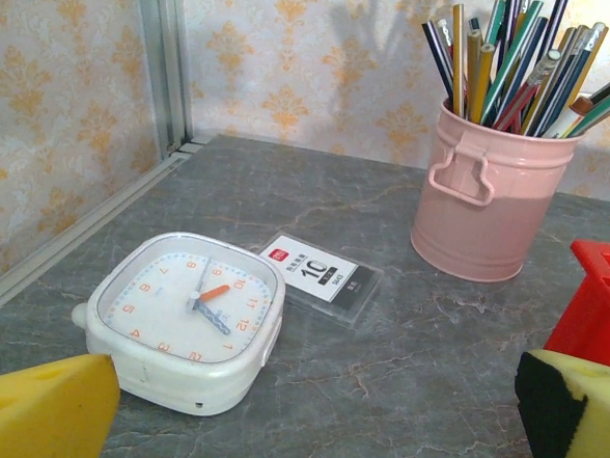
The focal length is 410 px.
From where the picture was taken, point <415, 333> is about 10.1 in away.
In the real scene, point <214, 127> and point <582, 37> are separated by 16.1 in, point to point.
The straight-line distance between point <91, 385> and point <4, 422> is 0.9 in.
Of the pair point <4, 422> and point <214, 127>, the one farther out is point <214, 127>.
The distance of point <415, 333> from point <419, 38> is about 12.5 in.
